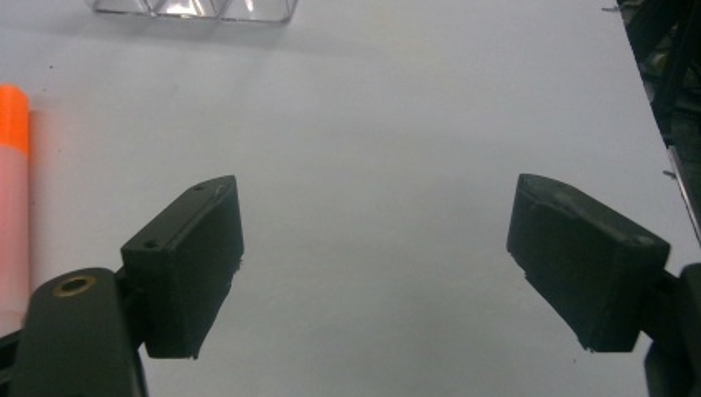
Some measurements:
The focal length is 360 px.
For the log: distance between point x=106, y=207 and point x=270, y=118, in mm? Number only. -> 82
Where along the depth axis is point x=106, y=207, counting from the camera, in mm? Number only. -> 153
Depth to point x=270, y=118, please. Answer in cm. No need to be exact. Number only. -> 18
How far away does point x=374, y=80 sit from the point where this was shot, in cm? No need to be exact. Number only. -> 19
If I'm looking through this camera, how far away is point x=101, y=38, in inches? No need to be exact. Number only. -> 8
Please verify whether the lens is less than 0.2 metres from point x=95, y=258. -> yes
